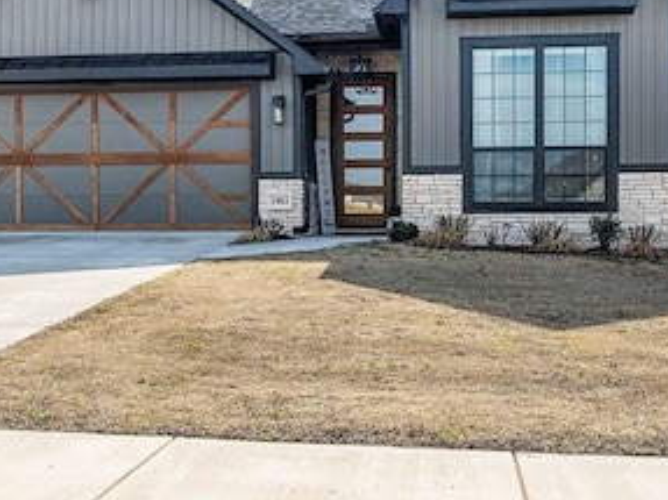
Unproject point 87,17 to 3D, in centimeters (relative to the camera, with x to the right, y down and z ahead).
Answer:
(-439, -414, 1677)

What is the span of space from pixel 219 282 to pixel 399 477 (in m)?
5.99

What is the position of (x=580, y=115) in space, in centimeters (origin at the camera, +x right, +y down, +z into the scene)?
(390, -214, 1502)

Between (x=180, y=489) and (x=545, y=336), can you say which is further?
(x=545, y=336)

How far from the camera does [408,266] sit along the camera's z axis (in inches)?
465

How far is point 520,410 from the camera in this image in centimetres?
618

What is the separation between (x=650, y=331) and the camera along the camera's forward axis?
338 inches

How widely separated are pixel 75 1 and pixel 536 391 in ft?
42.6

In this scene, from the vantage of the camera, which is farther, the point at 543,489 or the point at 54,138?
the point at 54,138

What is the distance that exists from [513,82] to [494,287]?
5.53 m

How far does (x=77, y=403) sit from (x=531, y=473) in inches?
120

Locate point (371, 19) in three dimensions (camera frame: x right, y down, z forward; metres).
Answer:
(0.67, -4.16, 17.07)

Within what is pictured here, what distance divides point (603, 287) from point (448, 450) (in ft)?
19.8

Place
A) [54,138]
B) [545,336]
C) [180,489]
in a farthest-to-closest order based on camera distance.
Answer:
[54,138]
[545,336]
[180,489]

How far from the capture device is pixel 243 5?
681 inches

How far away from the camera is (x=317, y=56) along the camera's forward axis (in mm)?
17369

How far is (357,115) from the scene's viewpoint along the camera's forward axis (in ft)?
58.0

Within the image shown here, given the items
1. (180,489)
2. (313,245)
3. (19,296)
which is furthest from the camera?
(313,245)

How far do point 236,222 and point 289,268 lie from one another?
17.2 ft

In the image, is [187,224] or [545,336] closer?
[545,336]

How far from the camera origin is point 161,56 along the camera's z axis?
54.0 ft

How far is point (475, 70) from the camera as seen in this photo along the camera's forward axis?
596 inches

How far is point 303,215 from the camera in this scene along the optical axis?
54.0 feet
